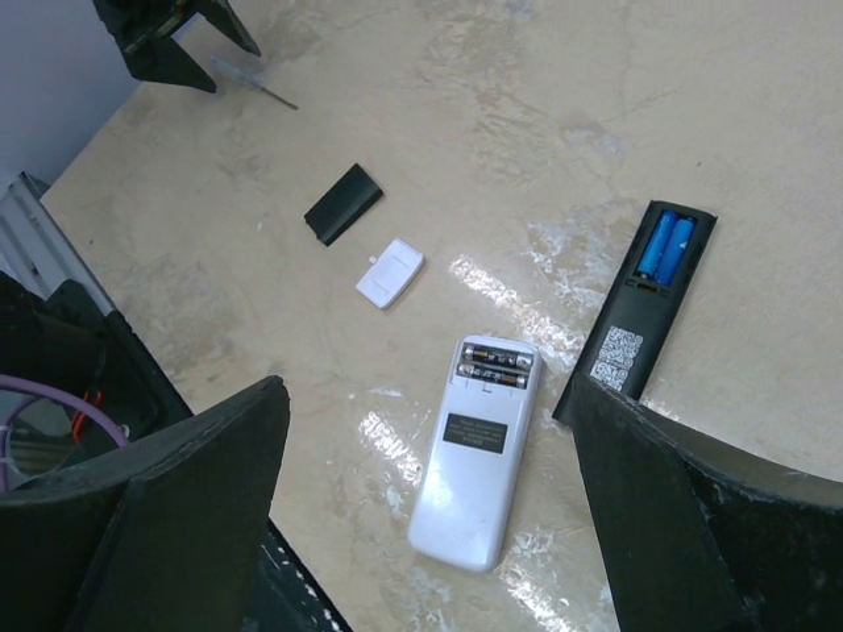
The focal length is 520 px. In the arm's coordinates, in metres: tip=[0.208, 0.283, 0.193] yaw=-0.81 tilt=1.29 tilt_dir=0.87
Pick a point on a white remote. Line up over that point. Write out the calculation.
White remote: at (457, 523)
Where the gripper would land: (535, 462)
Gap right in the picture: about -0.044 m
Gap up in the picture: about -0.033 m
Picture right, in the arm's axes = (cos(yaw), sin(yaw)) = (cos(-0.81), sin(-0.81)) = (0.689, -0.724)
Picture up, in the arm's axes = (-sin(yaw), cos(yaw)) = (0.724, 0.689)
Move = gap right * picture right + gap up * picture up = -0.044 * (0.689, -0.724) + (-0.033) * (0.724, 0.689) = (-0.054, 0.009) m
Goal = tip + move = (0.208, 0.283) + (-0.054, 0.009) = (0.154, 0.292) m
Length of the move = sqrt((-0.054)^2 + 0.009^2) = 0.055 m
Lined up before the move (within 0.02 m)? 0.055 >= 0.02, so no
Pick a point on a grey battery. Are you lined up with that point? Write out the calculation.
Grey battery: at (472, 352)
Where the gripper would land: (535, 462)
Gap right in the picture: about -0.031 m
Gap up in the picture: about 0.067 m
Picture right, in the arm's axes = (cos(yaw), sin(yaw)) = (cos(-0.81), sin(-0.81)) = (0.689, -0.724)
Picture up, in the arm's axes = (-sin(yaw), cos(yaw)) = (0.724, 0.689)
Move = gap right * picture right + gap up * picture up = -0.031 * (0.689, -0.724) + 0.067 * (0.724, 0.689) = (0.027, 0.069) m
Goal = tip + move = (0.208, 0.283) + (0.027, 0.069) = (0.235, 0.352) m
Length of the move = sqrt(0.027^2 + 0.069^2) = 0.074 m
Lined up (within 0.02 m)? 0.074 >= 0.02, so no
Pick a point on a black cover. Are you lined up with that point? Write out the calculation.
Black cover: at (352, 196)
Where the gripper would land: (535, 462)
Gap right in the picture: about -0.124 m
Gap up in the picture: about 0.205 m
Picture right, in the arm's axes = (cos(yaw), sin(yaw)) = (cos(-0.81), sin(-0.81)) = (0.689, -0.724)
Picture up, in the arm's axes = (-sin(yaw), cos(yaw)) = (0.724, 0.689)
Move = gap right * picture right + gap up * picture up = -0.124 * (0.689, -0.724) + 0.205 * (0.724, 0.689) = (0.063, 0.231) m
Goal = tip + move = (0.208, 0.283) + (0.063, 0.231) = (0.271, 0.514) m
Length of the move = sqrt(0.063^2 + 0.231^2) = 0.239 m
Lined up (within 0.02 m)? 0.239 >= 0.02, so no
